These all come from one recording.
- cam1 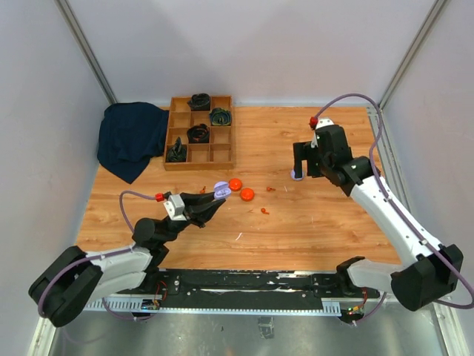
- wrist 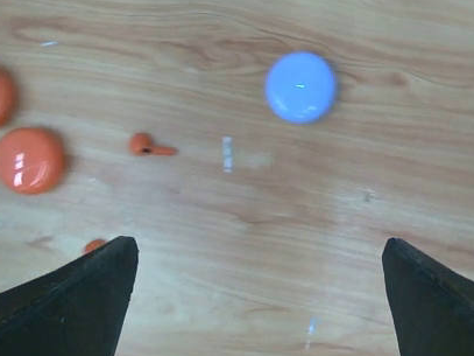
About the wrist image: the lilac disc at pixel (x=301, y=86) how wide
2.0 in.
